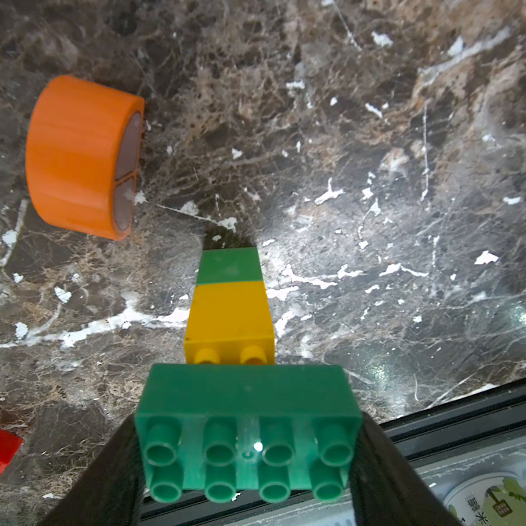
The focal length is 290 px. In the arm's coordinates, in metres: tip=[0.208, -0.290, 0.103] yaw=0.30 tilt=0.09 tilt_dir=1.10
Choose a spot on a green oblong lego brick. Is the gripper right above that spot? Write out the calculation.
Green oblong lego brick: pixel (248, 431)
Spot straight below the gripper: (244, 430)
Gap right in the picture ≈ 0.000 m
Gap up in the picture ≈ 0.013 m
Picture right, in the arm's axes = (cos(yaw), sin(yaw)) = (cos(0.30), sin(0.30)) = (0.955, 0.296)
Picture up, in the arm's axes = (-sin(yaw), cos(yaw)) = (-0.296, 0.955)
Move = gap right · picture right + gap up · picture up = 0.000 · (0.955, 0.296) + 0.013 · (-0.296, 0.955) = (-0.004, 0.012) m
New position = tip + move = (0.208, -0.290) + (-0.004, 0.012) = (0.204, -0.278) m
Distance to move = √((-0.004)² + 0.012²) = 0.013 m
Lined up (within 0.02 m)? 0.013 < 0.02, so yes
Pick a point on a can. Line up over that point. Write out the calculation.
Can: pixel (497, 506)
Spot straight below the gripper: (244, 430)
Gap right in the picture ≈ 0.219 m
Gap up in the picture ≈ -0.190 m
Picture right, in the arm's axes = (cos(yaw), sin(yaw)) = (cos(0.30), sin(0.30)) = (0.955, 0.296)
Picture up, in the arm's axes = (-sin(yaw), cos(yaw)) = (-0.296, 0.955)
Move = gap right · picture right + gap up · picture up = 0.219 · (0.955, 0.296) + (-0.190) · (-0.296, 0.955) = (0.265, -0.117) m
New position = tip + move = (0.208, -0.290) + (0.265, -0.117) = (0.473, -0.407) m
Distance to move = √(0.265² + (-0.117)²) = 0.290 m
Lined up before the move (within 0.02 m)? 0.290 ≥ 0.02, so no
